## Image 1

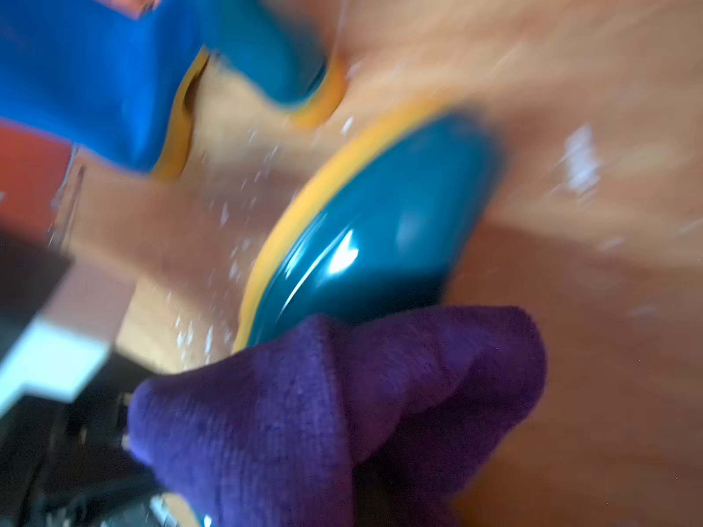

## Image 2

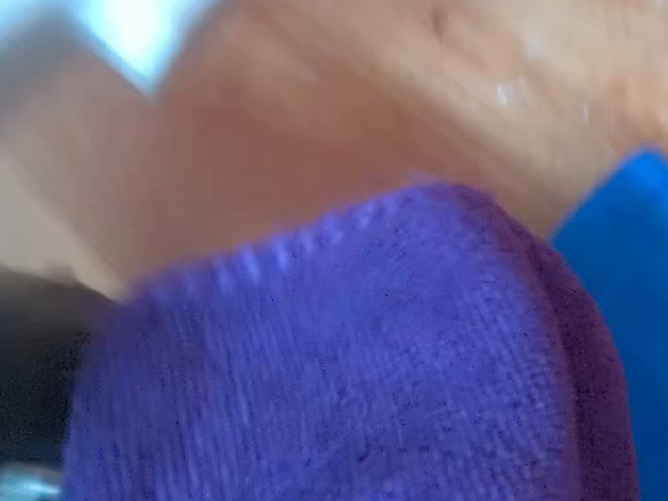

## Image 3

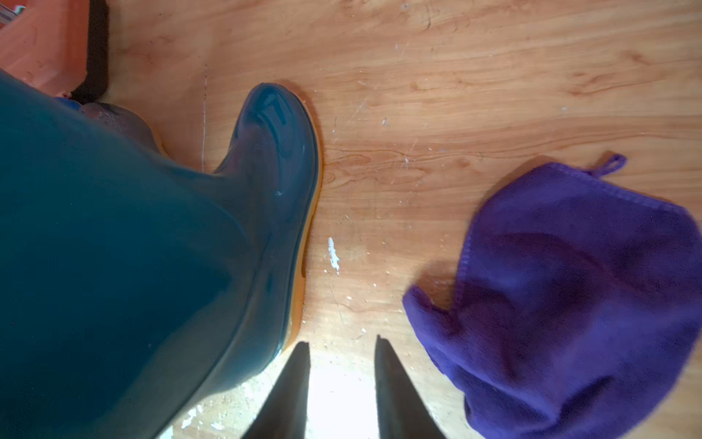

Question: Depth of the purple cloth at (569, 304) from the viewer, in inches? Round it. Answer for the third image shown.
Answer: about 6 inches

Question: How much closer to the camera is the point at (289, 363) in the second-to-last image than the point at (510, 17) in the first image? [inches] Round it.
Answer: 4 inches

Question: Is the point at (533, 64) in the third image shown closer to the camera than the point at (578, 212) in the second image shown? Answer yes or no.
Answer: no

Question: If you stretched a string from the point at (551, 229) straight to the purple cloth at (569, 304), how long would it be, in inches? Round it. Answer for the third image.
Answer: about 2 inches

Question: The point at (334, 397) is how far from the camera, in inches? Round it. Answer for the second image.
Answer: about 3 inches

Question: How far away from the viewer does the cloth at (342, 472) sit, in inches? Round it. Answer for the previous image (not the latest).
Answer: about 3 inches

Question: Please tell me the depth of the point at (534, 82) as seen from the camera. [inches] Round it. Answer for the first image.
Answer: about 6 inches

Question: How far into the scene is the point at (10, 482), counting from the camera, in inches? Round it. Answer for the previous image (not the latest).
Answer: about 3 inches

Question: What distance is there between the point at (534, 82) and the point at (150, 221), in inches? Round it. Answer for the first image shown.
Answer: about 15 inches

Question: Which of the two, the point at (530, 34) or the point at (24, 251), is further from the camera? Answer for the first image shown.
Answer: the point at (530, 34)

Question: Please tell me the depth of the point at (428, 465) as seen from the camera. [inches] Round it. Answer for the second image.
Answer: about 3 inches

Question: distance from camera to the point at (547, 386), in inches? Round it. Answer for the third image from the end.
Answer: about 5 inches

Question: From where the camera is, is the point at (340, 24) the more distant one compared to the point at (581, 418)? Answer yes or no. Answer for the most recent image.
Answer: yes

